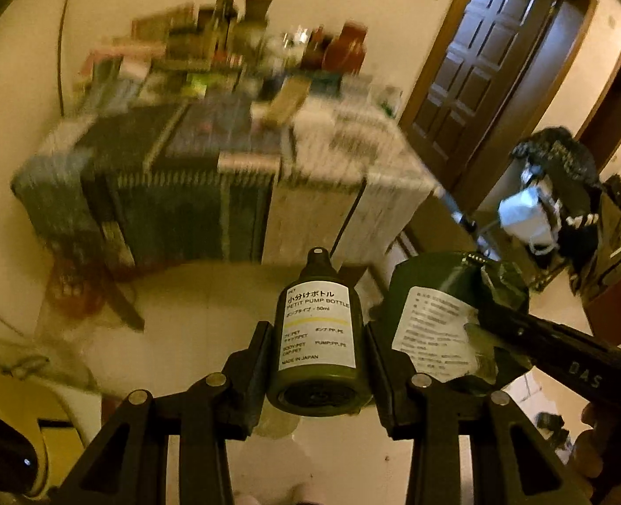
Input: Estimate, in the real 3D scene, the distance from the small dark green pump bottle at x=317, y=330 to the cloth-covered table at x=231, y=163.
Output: 303 millimeters.
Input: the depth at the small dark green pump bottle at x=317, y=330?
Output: 93 millimeters.
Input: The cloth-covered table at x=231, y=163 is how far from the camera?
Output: 336 millimeters.
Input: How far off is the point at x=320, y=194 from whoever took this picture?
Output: 389 millimeters.
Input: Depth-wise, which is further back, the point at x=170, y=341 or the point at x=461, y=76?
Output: The point at x=461, y=76.
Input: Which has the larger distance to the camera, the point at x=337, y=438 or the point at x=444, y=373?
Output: The point at x=337, y=438.
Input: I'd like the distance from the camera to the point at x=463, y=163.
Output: 1615 millimeters.
